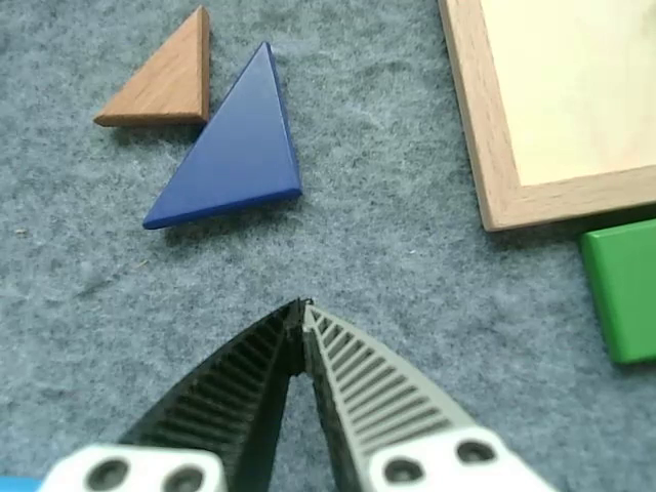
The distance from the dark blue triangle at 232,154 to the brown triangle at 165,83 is 3.0 centimeters.
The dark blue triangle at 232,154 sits 13.4 centimeters from the camera.
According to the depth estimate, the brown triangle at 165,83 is 13.7 centimeters from the camera.
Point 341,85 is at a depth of 14.2 centimeters.
